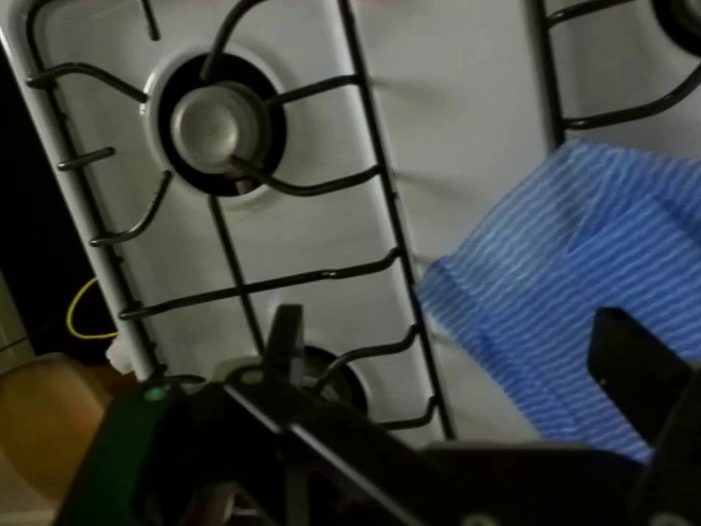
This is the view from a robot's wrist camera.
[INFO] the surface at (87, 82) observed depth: 15.3 in
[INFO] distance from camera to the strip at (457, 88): 12.8 in
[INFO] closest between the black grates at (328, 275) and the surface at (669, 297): the surface at (669, 297)
